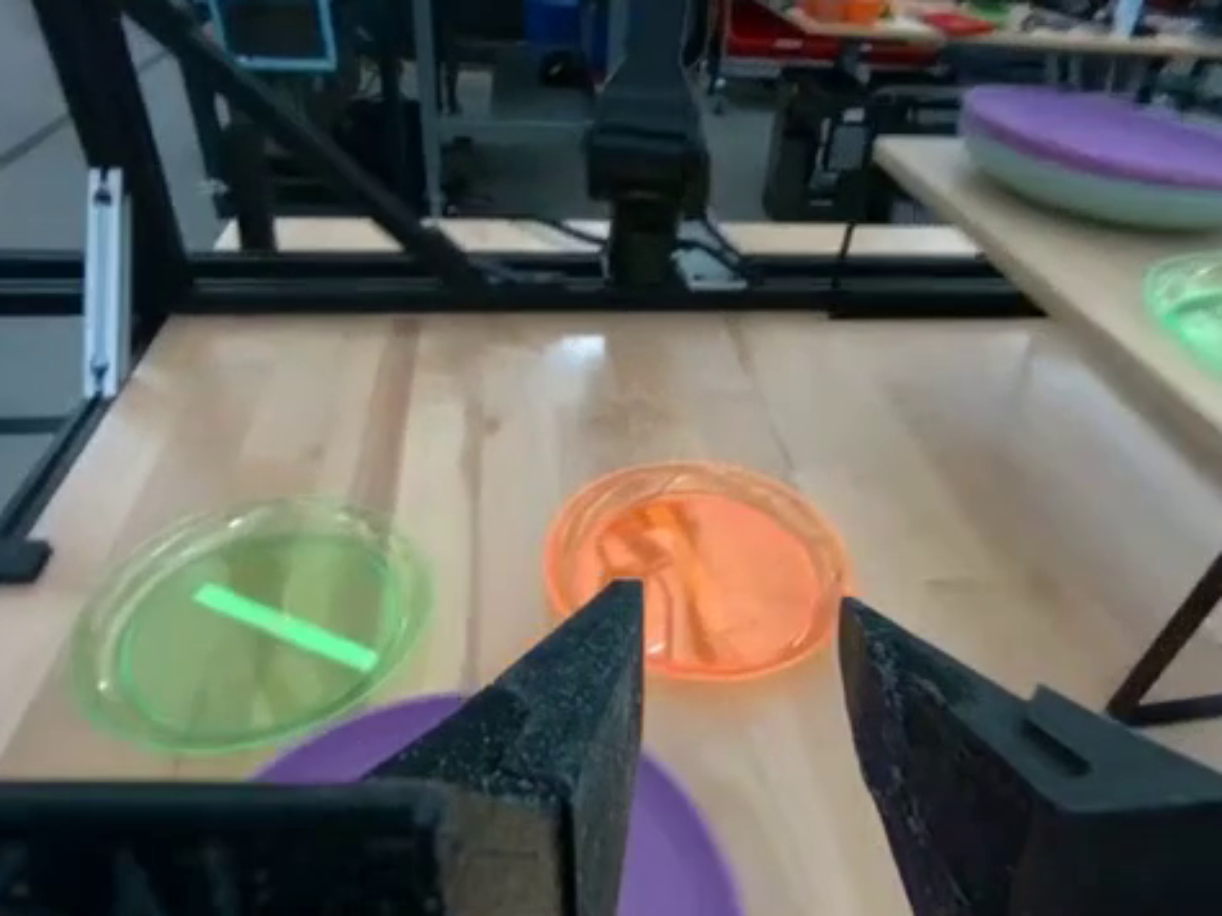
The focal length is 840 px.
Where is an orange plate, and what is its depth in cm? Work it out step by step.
Position in the image: (701, 528)
Edges: (546, 572), (847, 572)
Size in the image = 847 - 546 = 301 px
True size ≈ 15.5 cm
Distance = focal length × true size / size in the image = 840 × 15.5 / 301 = 43.3 cm
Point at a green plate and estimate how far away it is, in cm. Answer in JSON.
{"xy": [253, 621], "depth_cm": 38.5}
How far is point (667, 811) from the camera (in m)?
0.301
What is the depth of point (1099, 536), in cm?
47.6
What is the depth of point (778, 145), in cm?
296.9
